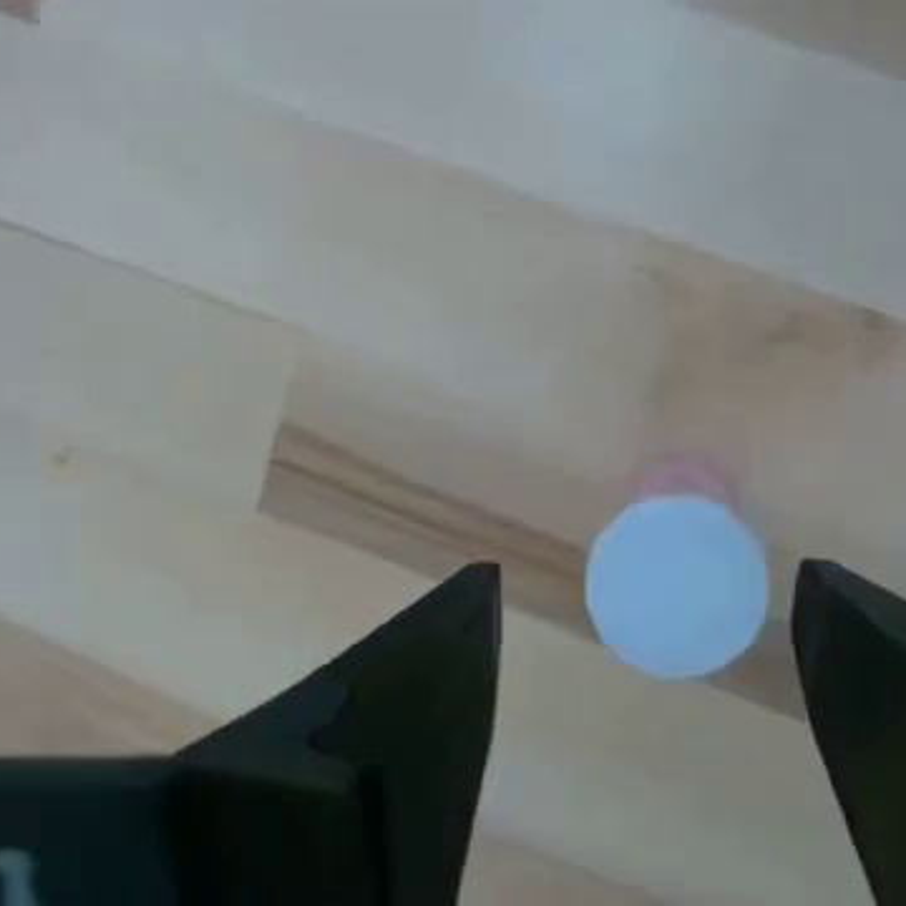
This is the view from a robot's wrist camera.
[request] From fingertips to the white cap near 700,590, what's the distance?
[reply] approximately 0.7 cm
